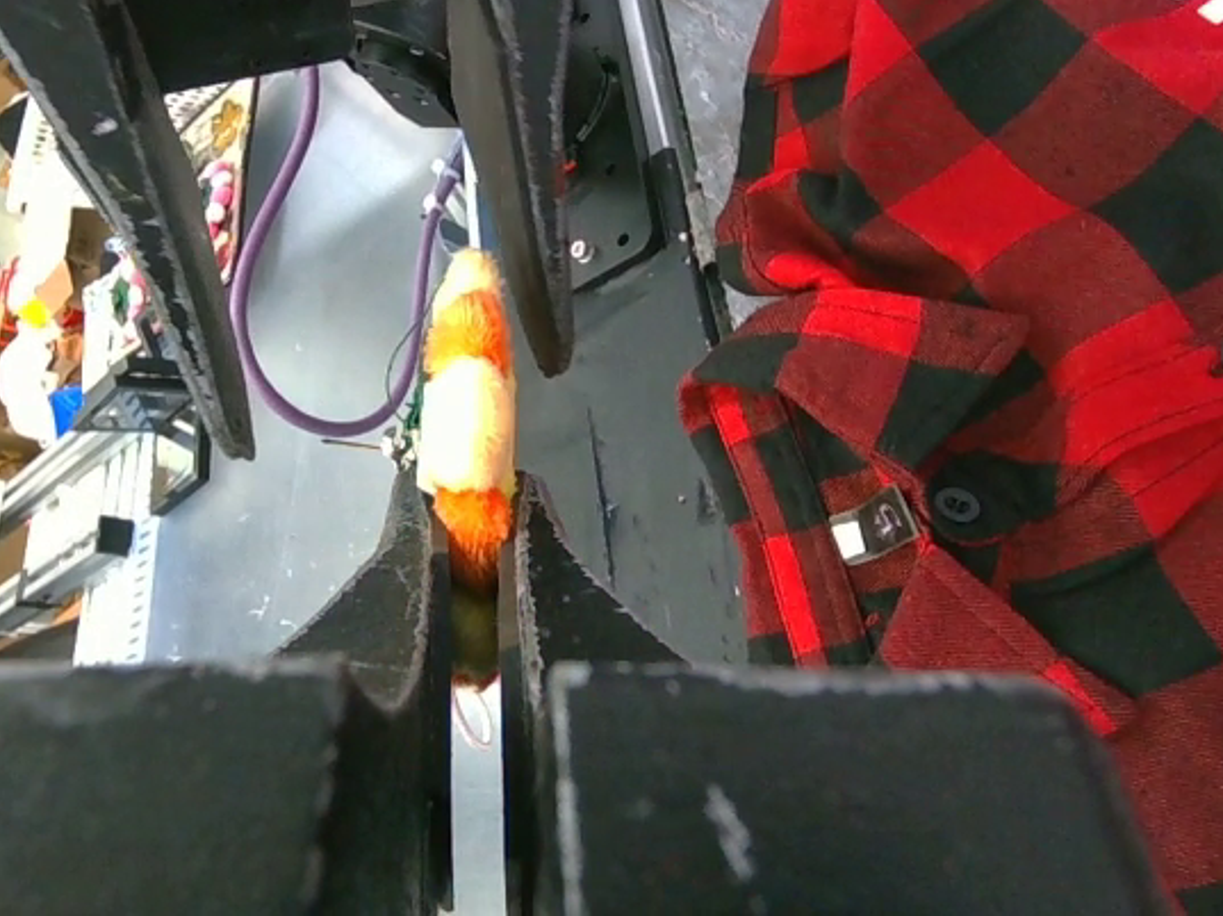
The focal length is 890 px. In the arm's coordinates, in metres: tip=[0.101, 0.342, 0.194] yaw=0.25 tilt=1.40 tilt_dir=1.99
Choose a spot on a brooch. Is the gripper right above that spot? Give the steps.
Brooch: pixel (465, 406)
Where the gripper would land: (896, 628)
Error right in the image ≈ 0.017 m (measured parallel to the ground, though from here the point appears left of the landing spot)
Error up in the image ≈ 0.004 m
Image right, in the arm's axes = (cos(yaw), sin(yaw)) = (cos(0.25), sin(0.25)) = (0.969, 0.247)
Image up, in the arm's axes = (-sin(yaw), cos(yaw)) = (-0.247, 0.969)
Move = error right × image right + error up × image up = 0.017 × (0.969, 0.247) + 0.004 × (-0.247, 0.969) = (0.015, 0.008) m
Target = tip + move = (0.101, 0.342) + (0.015, 0.008) = (0.116, 0.350) m
Distance to move = √(0.015² + 0.008²) = 0.017 m
Lined up (within 0.02 m)? 0.017 < 0.02, so yes
